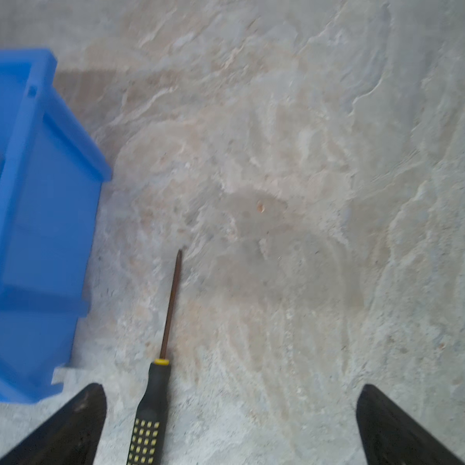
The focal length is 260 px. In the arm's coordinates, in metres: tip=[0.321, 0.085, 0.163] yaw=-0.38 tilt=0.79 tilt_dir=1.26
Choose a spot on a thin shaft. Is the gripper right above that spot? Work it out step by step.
Thin shaft: pixel (178, 260)
Going straight down, the gripper lands at: (244, 356)
Gap right in the image ~ -0.064 m
Gap up in the image ~ 0.081 m
Image right, in the arm's axes = (cos(yaw), sin(yaw)) = (cos(-0.38), sin(-0.38)) = (0.929, -0.371)
Image up, in the arm's axes = (-sin(yaw), cos(yaw)) = (0.371, 0.929)
Move = gap right * image right + gap up * image up = -0.064 * (0.929, -0.371) + 0.081 * (0.371, 0.929) = (-0.029, 0.099) m
Goal = tip + move = (0.321, 0.085) + (-0.029, 0.099) = (0.292, 0.184) m
Length of the move = sqrt((-0.029)**2 + 0.099**2) = 0.103 m
Lined up (within 0.02 m)? 0.103 >= 0.02, so no
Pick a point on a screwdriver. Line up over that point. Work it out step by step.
Screwdriver: pixel (150, 423)
Going straight down, the gripper lands at: (244, 356)
Gap right in the image ~ -0.074 m
Gap up in the image ~ -0.046 m
Image right, in the arm's axes = (cos(yaw), sin(yaw)) = (cos(-0.38), sin(-0.38)) = (0.929, -0.371)
Image up, in the arm's axes = (-sin(yaw), cos(yaw)) = (0.371, 0.929)
Move = gap right * image right + gap up * image up = -0.074 * (0.929, -0.371) + (-0.046) * (0.371, 0.929) = (-0.086, -0.015) m
Goal = tip + move = (0.321, 0.085) + (-0.086, -0.015) = (0.235, 0.070) m
Length of the move = sqrt((-0.086)**2 + (-0.015)**2) = 0.087 m
Lined up already (within 0.02 m)? 0.087 >= 0.02, so no
